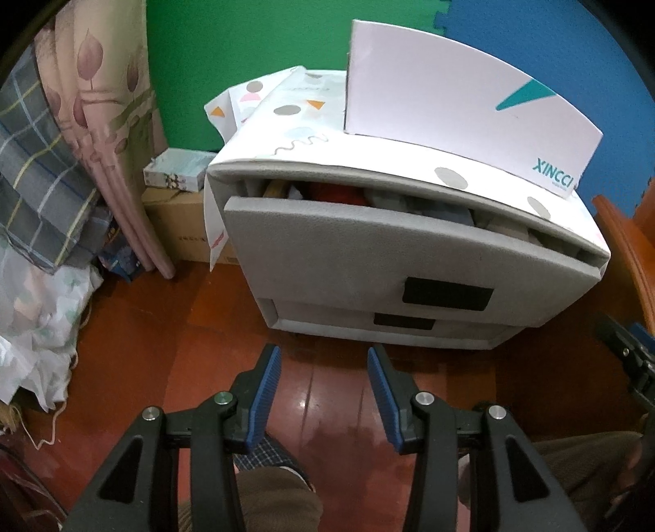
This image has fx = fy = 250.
Prompt: Give a pixel on a slightly open drawer, and its distance along the optical axis in mm. Not visible? Then just say 'none'.
Response: x=369, y=262, 224 millimetres

Prompt: Give the depth of pixel x=258, y=168 relative to the camera.
Response: Around 182 millimetres.

Prompt: How far is pixel x=331, y=125 away from pixel x=249, y=195?
Response: Around 113 millimetres.

